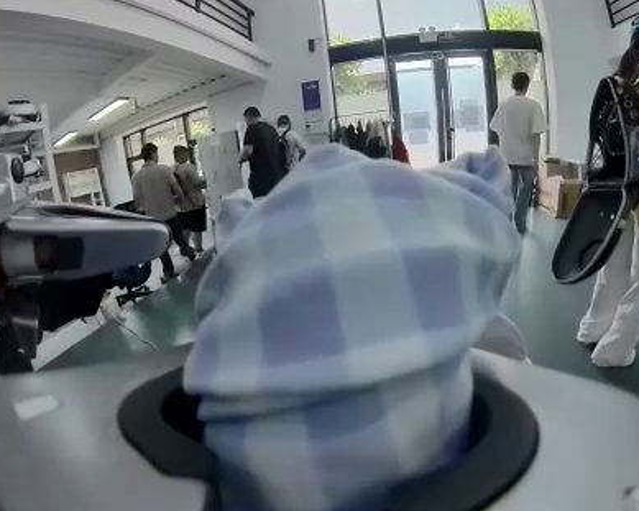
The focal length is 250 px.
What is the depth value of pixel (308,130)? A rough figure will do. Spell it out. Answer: twelve feet
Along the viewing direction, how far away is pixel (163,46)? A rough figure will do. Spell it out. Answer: five feet
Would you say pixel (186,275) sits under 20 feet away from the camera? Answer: yep
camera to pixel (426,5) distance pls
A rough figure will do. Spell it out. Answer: eight feet
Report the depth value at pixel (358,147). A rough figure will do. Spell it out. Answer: eleven feet
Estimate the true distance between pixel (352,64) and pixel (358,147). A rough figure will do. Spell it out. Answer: five feet
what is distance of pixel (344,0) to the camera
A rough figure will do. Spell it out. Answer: nine feet
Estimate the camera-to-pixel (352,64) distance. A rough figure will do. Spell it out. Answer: ten feet
